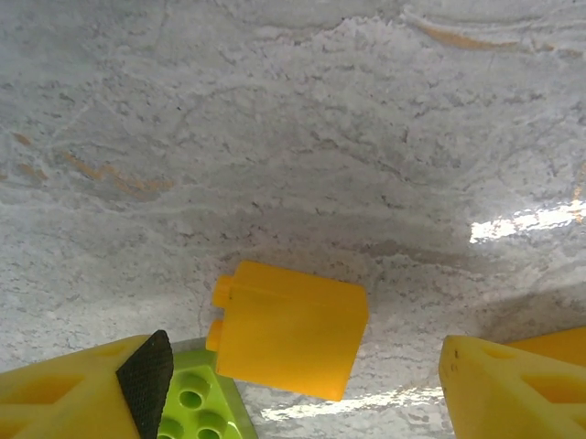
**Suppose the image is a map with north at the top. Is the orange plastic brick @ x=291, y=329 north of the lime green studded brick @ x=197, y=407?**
Yes.

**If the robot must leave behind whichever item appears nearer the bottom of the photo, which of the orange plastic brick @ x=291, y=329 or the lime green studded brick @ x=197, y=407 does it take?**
The orange plastic brick.

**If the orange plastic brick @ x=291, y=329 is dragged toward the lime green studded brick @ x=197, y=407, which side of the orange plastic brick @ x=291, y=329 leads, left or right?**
Left.

